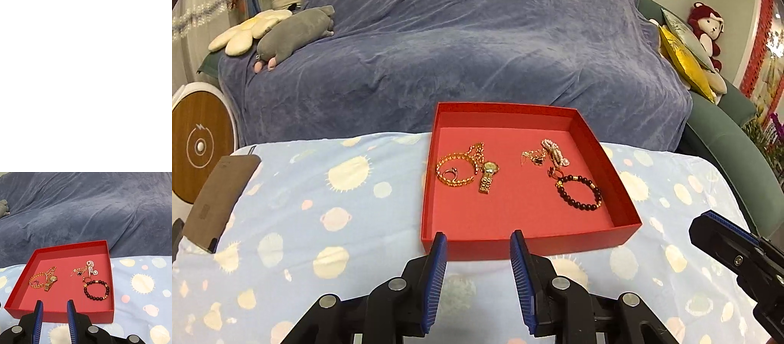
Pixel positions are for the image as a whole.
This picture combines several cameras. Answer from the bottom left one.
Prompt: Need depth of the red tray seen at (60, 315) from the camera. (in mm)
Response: Approx. 240 millimetres.

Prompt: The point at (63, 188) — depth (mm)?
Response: Approx. 1039 millimetres.

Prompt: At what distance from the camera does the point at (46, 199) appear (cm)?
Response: Approx. 108.4 centimetres.

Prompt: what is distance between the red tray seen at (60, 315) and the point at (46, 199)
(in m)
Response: Approx. 1.091 metres.

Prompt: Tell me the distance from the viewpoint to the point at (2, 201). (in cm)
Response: Approx. 110.0 centimetres.

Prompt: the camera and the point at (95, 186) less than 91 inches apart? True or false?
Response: True.

